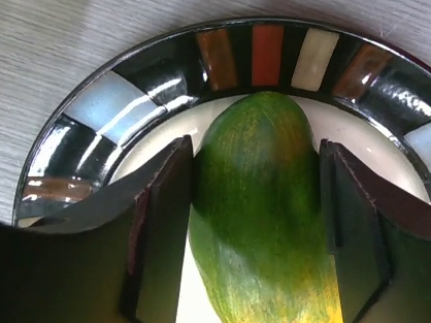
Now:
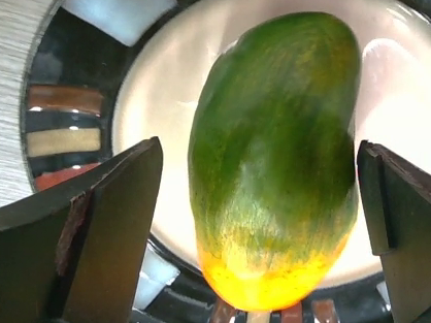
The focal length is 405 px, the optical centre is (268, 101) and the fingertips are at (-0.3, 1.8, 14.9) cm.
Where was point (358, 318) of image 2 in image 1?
out of view
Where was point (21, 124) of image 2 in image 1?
[14, 206]
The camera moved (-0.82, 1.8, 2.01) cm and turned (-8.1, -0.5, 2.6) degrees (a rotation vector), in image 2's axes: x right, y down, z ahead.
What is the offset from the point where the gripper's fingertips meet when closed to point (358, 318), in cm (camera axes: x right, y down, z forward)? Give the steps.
Same point in image 1: out of view, so can't triangulate
Depth ≈ 20.8 cm
Right of the camera = (x - centre x) × depth / focal length = (358 - 268) × 20.8 / 405 = 4.6 cm
Down from the camera = (y - centre y) × depth / focal length = (318 - 101) × 20.8 / 405 = 11.1 cm
From the fingertips = (right, down, depth) - fingertips = (4.6, 11.1, 20.8) - (-0.3, 1.8, 14.9) = (4.9, 9.3, 5.9) cm
Is that point where the fingertips would close? no
